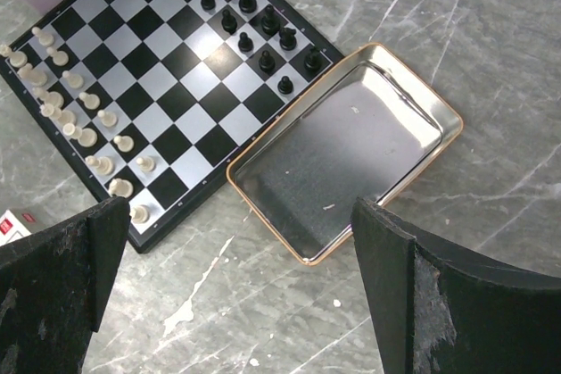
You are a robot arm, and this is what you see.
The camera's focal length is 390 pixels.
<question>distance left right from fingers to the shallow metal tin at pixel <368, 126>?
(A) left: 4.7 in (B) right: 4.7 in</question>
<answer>(B)</answer>
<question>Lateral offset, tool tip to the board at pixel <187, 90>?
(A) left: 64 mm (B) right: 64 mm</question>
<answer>(A)</answer>
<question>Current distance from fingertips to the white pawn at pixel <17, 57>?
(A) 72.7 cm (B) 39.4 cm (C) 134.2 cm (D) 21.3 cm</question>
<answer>(B)</answer>
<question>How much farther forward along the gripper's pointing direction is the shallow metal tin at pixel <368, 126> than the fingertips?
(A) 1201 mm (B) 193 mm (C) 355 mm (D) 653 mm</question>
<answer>(B)</answer>
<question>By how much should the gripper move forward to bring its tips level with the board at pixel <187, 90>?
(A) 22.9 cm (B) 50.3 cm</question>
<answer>(A)</answer>
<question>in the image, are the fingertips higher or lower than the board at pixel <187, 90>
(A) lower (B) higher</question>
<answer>(A)</answer>
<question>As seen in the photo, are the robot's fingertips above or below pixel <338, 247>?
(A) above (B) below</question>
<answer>(A)</answer>
